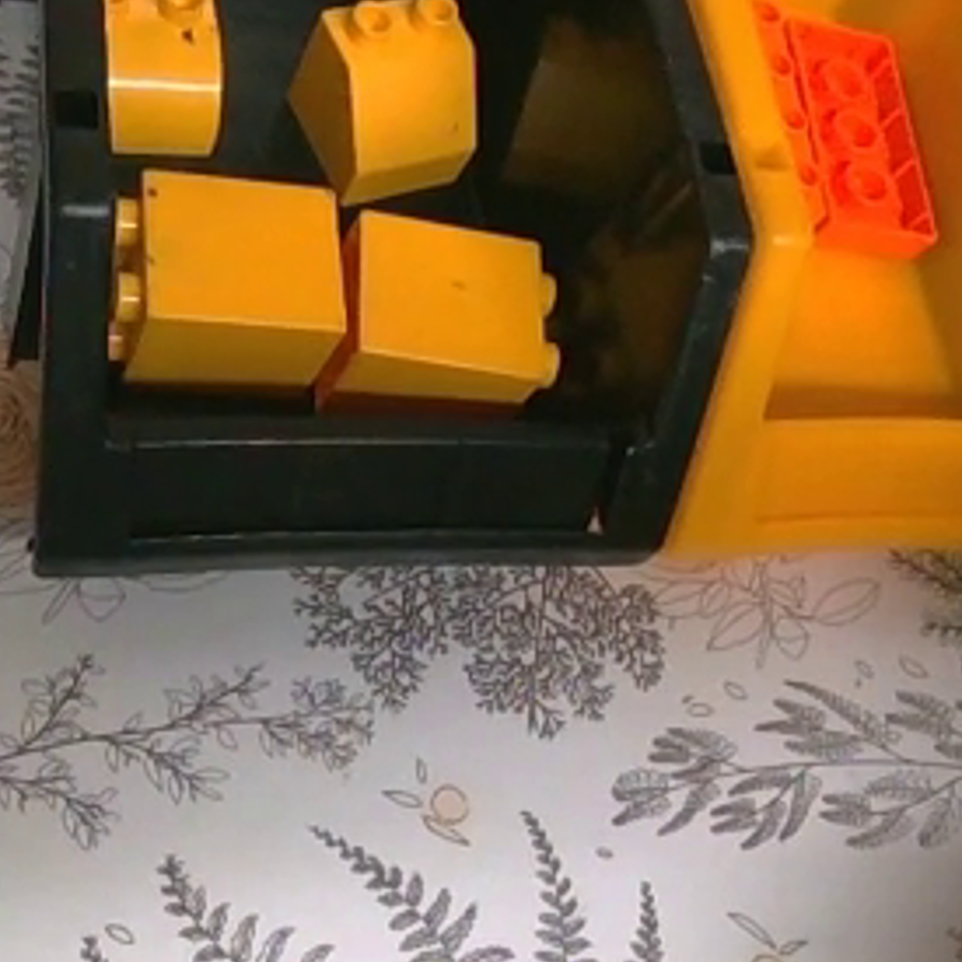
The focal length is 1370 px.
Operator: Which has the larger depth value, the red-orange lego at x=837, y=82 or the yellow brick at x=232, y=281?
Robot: I think the red-orange lego.
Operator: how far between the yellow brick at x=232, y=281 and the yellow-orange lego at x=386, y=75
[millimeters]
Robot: Approximately 68 millimetres.
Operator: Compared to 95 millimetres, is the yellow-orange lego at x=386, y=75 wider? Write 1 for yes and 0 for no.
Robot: 0
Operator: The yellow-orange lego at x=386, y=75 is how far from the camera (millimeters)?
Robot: About 288 millimetres from the camera.
